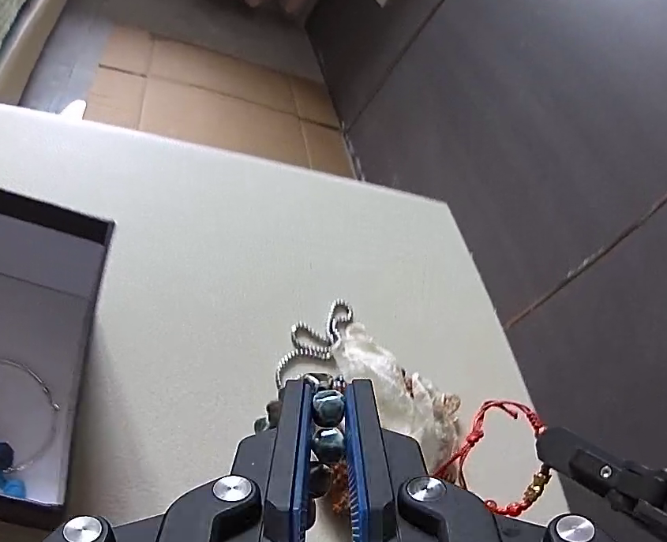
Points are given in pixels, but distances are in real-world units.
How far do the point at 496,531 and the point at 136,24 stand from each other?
1.44 metres

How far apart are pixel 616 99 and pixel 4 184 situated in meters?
0.77

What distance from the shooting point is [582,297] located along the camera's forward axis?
65.5 centimetres

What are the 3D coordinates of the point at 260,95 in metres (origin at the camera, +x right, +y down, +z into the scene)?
(-0.196, -0.474, 1.240)

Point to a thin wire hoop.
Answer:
(5, 407)

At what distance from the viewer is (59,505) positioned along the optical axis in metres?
0.11

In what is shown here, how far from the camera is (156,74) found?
3.524ft

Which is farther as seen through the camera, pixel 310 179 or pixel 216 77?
pixel 216 77

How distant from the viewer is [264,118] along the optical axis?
1184 millimetres

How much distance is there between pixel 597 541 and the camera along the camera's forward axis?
0.06 m

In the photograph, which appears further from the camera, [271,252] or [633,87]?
[633,87]

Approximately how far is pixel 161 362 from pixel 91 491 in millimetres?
71

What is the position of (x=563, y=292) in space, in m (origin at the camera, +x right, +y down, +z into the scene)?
(0.353, 0.033, 0.685)

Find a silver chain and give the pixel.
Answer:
(316,351)

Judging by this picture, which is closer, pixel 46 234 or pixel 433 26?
pixel 46 234

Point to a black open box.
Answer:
[85,303]

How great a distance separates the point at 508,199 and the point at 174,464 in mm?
745

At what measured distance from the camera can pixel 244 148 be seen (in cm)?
106.7

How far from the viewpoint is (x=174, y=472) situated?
0.616 feet

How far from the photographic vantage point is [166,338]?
0.23m
